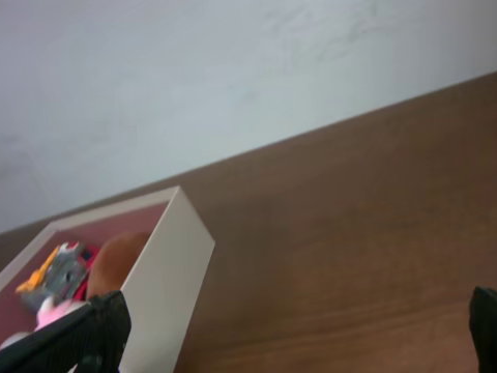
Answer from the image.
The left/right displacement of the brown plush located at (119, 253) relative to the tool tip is seventeen centimetres to the left.
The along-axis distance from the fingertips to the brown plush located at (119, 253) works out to twenty centimetres.
